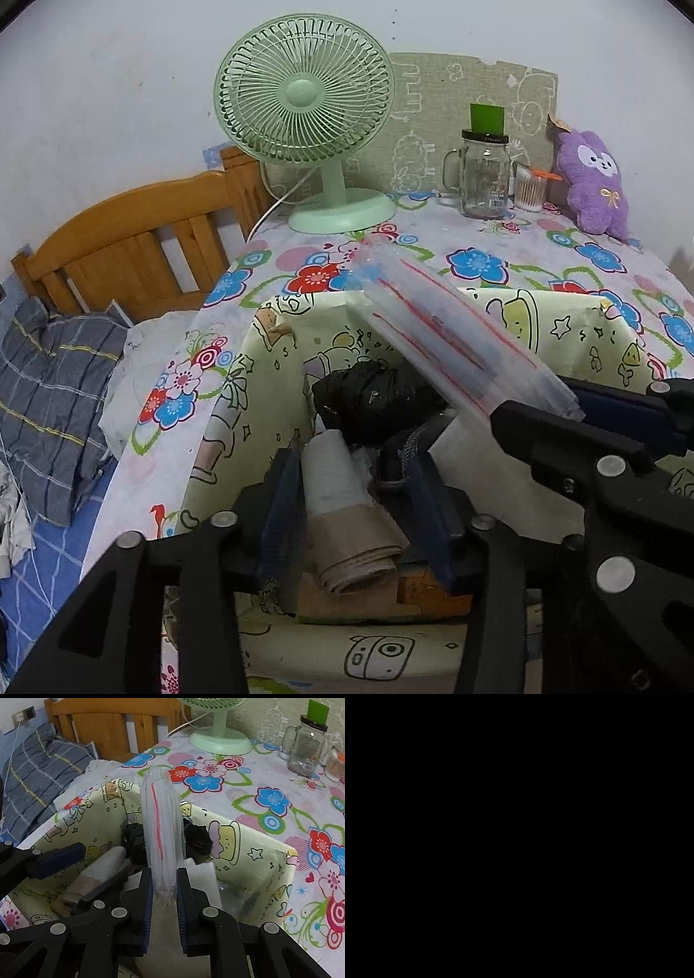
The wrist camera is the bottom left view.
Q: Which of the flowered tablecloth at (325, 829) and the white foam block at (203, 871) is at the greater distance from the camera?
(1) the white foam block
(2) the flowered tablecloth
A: (2) the flowered tablecloth
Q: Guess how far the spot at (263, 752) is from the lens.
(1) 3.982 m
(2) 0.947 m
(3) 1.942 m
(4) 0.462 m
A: (4) 0.462 m
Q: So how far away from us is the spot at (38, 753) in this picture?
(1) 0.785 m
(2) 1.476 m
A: (1) 0.785 m
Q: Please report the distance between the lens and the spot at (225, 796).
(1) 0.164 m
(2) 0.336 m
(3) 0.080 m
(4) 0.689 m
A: (2) 0.336 m
